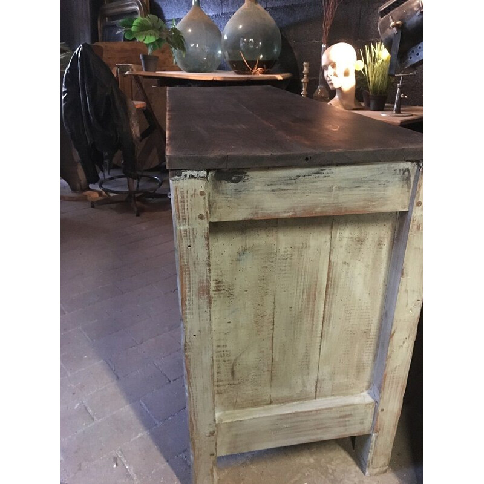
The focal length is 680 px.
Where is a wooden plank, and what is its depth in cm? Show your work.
Position in the image: (396, 334)
Edges: (374, 474), (420, 176)
Size in pixels = √((420 - 374)² + (474 - 176)²) = 302 px
Physical size ≈ 92.2 cm
Depth = focal length · physical size / size in pixels = 680 · 92.2 / 302 = 207.6 cm
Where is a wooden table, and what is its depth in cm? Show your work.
Position in the image: (201, 81)
Edges: (138, 89), (291, 75)
Size in pixels = √((291 - 138)² + (89 - 75)²) = 154 px
Physical size ≈ 83.5 cm
Depth = focal length · physical size / size in pixels = 680 · 83.5 / 154 = 368.7 cm
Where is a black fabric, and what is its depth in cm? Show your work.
Position in the image: (96, 114)
Edges: (79, 46), (125, 174)
Size in pixels = √((125 - 79)² + (174 - 46)²) = 136 px
Physical size ≈ 72.7 cm
Depth = focal length · physical size / size in pixels = 680 · 72.7 / 136 = 363.5 cm
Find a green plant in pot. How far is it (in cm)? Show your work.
Position in the image: (376, 75)
Edges: (375, 42), (376, 110)
Size in pixels = √((376 - 375)² + (110 - 42)²) = 68 px
Physical size ≈ 29.9 cm
Depth = focal length · physical size / size in pixels = 680 · 29.9 / 68 = 299.0 cm
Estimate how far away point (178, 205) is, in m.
1.86
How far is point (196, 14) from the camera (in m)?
3.84
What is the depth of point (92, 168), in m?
3.78
